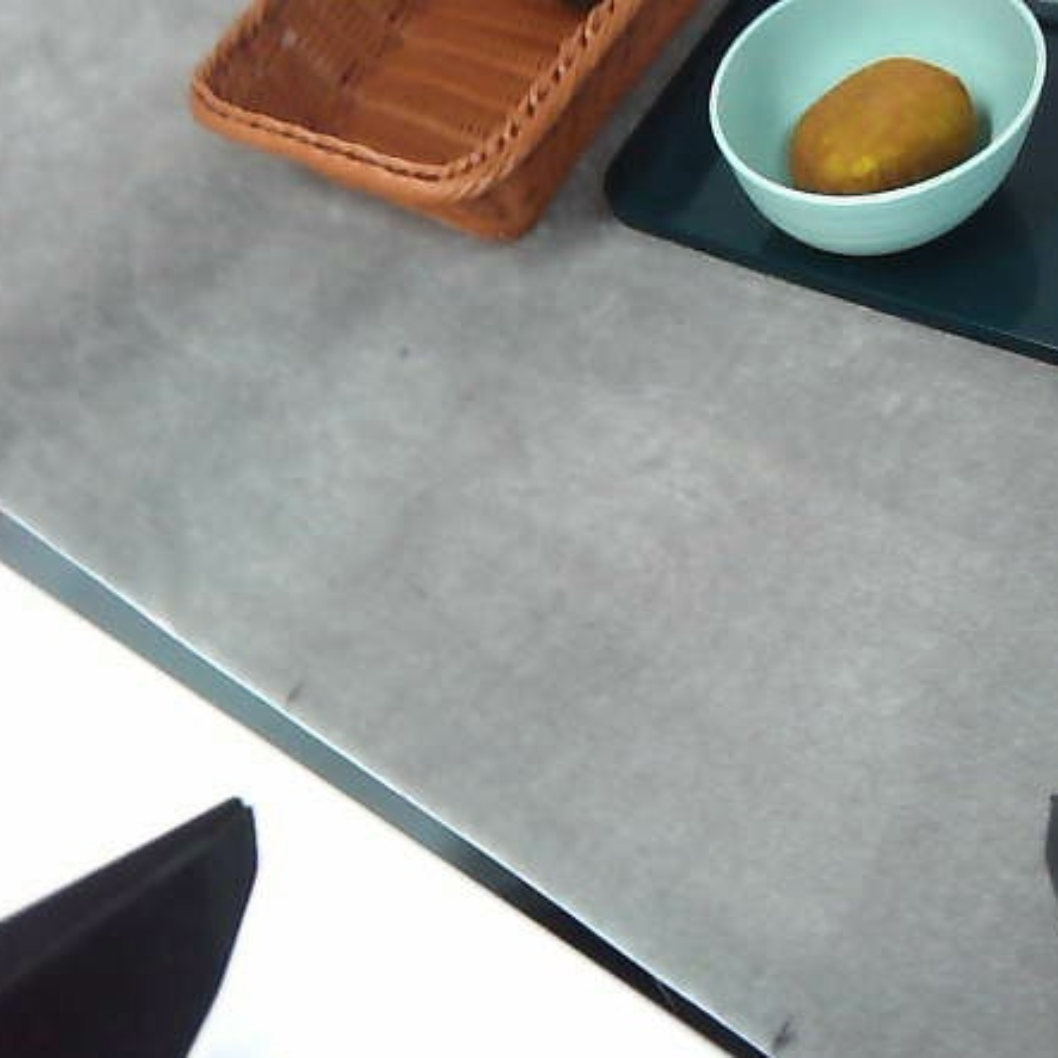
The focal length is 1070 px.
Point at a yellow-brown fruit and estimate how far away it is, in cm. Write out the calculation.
Location: (884, 125)
Opposite edges: (789, 158), (970, 97)
Span in pixels = sqrt((970 - 789)^2 + (158 - 97)^2) = 191 px
Physical span: about 6.8 cm
Depth = focal length * physical span / span in pixels = 1070 * 6.8 / 191 = 38.1 cm
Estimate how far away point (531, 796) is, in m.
0.37
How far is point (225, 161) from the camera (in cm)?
57.2
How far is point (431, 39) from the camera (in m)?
0.55
